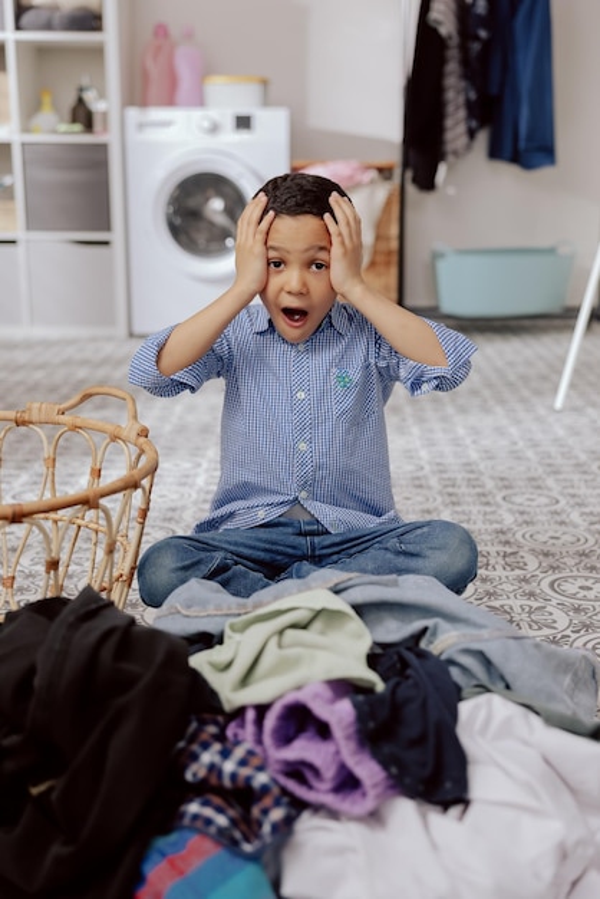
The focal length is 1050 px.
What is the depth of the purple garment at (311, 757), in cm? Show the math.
Edges: (305, 685), (365, 816)
Actual span ~ 10.9 cm
Apparent span = sqrt((365 - 305)**2 + (816 - 685)**2) = 144 px
Depth = focal length * actual span / apparent span = 1050 * 10.9 / 144 = 79.5 cm
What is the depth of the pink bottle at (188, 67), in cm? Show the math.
Edges: (188, 28), (188, 107)
Actual span ~ 29.5 cm
Apparent span = 107 - 28 = 79 px
Depth = focal length * actual span / apparent span = 1050 * 29.5 / 79 = 392.1 cm
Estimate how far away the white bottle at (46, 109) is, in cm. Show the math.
Edges: (47, 89), (32, 132)
Actual span ~ 17.1 cm
Apparent span = sqrt((47 - 32)**2 + (132 - 89)**2) = 46 px
Depth = focal length * actual span / apparent span = 1050 * 17.1 / 46 = 390.3 cm
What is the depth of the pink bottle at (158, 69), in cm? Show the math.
Edges: (159, 22), (158, 106)
Actual span ~ 31.6 cm
Apparent span = sqrt((159 - 158)**2 + (106 - 22)**2) = 84 px
Depth = focal length * actual span / apparent span = 1050 * 31.6 / 84 = 395.0 cm
